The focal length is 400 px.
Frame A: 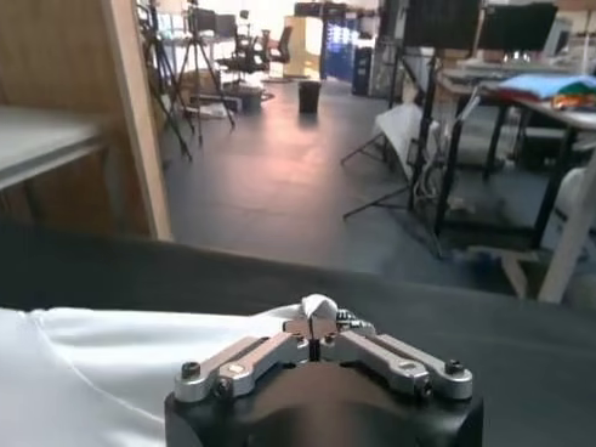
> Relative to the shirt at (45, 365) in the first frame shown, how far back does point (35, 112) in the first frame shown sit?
It's 0.79 m farther away.
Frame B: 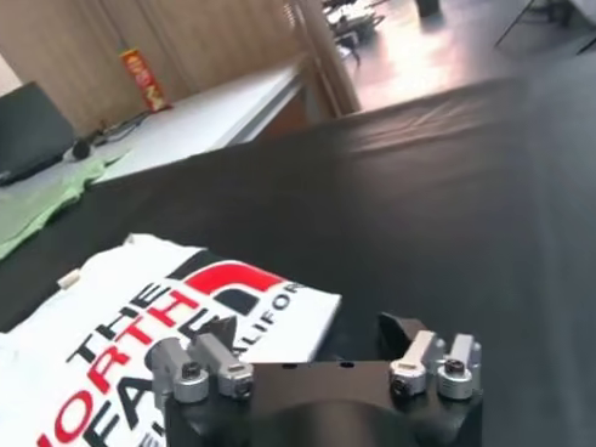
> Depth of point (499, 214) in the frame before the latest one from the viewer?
Approximately 2.46 m.
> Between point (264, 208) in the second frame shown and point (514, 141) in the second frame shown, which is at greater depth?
Point (264, 208) in the second frame shown.
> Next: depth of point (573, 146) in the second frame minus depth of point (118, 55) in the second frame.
-1.17 m.
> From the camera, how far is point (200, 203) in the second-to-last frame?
It's 2.54 m away.
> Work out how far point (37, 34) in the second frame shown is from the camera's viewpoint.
That's 1.53 m.
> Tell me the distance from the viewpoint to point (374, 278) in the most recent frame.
About 0.29 m.
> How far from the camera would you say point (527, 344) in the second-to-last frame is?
About 0.33 m from the camera.
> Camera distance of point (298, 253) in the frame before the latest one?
The camera is 2.02 m from point (298, 253) in the frame before the latest one.
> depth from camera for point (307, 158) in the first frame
Estimated at 3.34 m.
